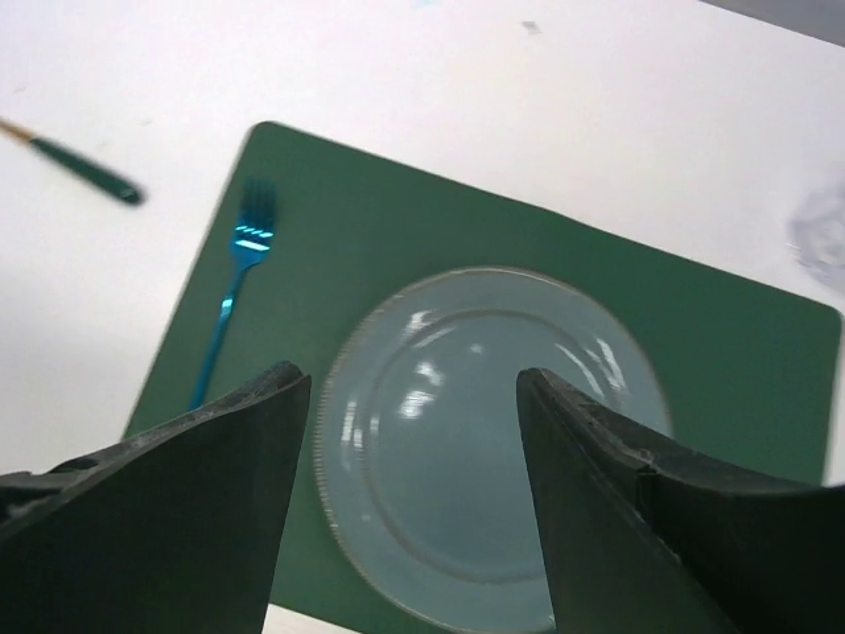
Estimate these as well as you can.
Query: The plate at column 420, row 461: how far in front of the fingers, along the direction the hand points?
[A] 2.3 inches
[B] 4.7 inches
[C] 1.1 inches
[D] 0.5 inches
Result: A
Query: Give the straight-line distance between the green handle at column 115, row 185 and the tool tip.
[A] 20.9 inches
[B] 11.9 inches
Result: B
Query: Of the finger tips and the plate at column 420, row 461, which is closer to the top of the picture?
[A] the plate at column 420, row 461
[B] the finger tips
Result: B
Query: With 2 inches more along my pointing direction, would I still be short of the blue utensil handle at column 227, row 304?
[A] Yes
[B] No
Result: A
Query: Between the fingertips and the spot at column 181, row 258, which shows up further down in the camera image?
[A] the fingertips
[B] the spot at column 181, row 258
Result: A
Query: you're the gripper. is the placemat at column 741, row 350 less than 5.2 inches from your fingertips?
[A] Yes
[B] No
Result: B
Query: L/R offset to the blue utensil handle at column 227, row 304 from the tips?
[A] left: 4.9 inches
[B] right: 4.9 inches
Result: A
